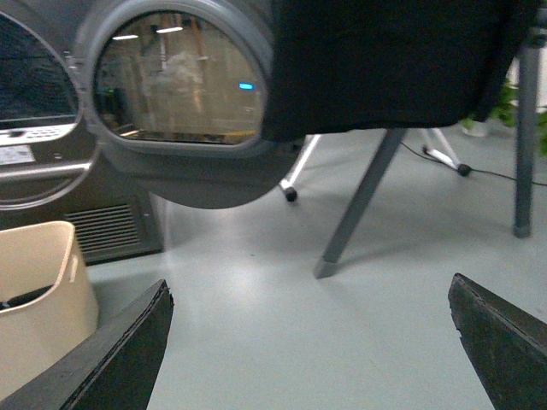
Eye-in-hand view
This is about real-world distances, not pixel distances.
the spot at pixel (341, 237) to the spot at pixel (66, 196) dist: 68.6 cm
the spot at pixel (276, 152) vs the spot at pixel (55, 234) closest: The spot at pixel (276, 152)
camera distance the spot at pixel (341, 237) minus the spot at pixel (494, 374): 75.6 cm
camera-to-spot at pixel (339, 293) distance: 85.0 cm
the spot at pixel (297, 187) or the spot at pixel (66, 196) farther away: The spot at pixel (297, 187)
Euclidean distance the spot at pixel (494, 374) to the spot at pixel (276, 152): 58.3 cm
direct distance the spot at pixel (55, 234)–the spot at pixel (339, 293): 67.8 cm
